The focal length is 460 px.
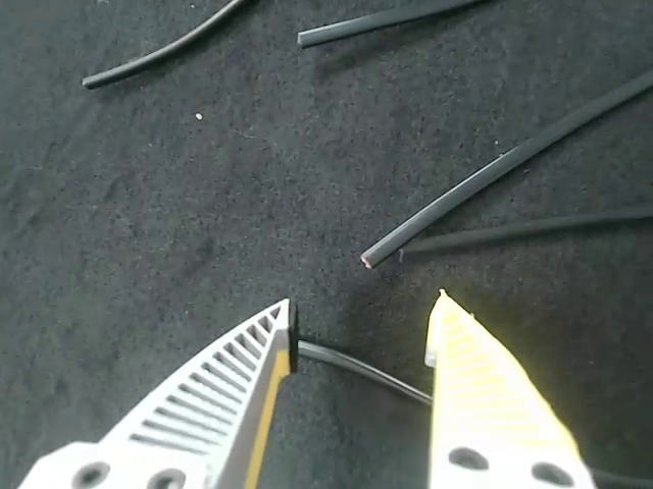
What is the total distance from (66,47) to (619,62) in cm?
18.5

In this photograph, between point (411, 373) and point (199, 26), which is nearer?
point (411, 373)

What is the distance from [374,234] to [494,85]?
0.056 meters

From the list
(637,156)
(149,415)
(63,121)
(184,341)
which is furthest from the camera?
(63,121)

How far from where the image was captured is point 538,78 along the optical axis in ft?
0.441

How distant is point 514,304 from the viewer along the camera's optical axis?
0.128 m

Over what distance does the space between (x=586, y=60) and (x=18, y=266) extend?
0.196m

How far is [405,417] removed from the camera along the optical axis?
13.1 centimetres

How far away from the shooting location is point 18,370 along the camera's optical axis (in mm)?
161

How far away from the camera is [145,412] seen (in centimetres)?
8.5

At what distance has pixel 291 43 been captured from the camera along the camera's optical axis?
154 millimetres

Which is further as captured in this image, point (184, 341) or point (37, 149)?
point (37, 149)

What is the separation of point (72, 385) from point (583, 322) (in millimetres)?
158

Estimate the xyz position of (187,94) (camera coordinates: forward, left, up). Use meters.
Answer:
(0.160, 0.044, 0.050)

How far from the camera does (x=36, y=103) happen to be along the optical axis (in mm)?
174

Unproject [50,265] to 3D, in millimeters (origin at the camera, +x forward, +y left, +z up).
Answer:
(164, 93, -9)

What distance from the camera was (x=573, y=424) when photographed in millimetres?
121

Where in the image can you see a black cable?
(357, 370)
